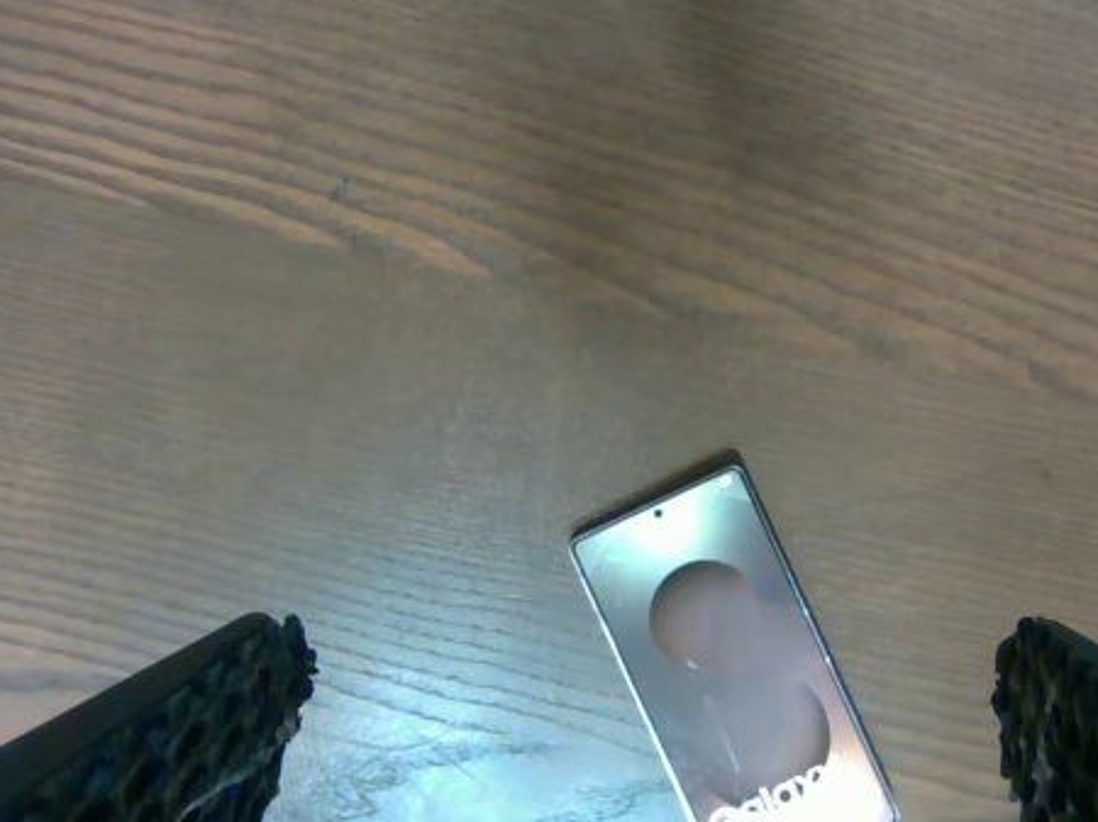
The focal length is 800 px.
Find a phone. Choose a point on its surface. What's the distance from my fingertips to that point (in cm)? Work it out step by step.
Where the fingertips would meet: at (647, 664), depth ≈ 9.5 cm
Phone: at (684, 567), depth ≈ 32.9 cm
Ahead = object depth - fingertip depth = 32.9 - 9.5 = 23.4 cm
Right of the fingertips ≈ 1.3 cm
Down from the fingertips ≈ 4.2 cm
Total distance = sqrt(ahead^2 + right^2 + down^2) = sqrt(23.4^2 + 1.3^2 + 4.2^2) = 23.8 cm
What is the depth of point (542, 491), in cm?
32.6
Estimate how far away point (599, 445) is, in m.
0.330
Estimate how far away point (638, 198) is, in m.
0.340
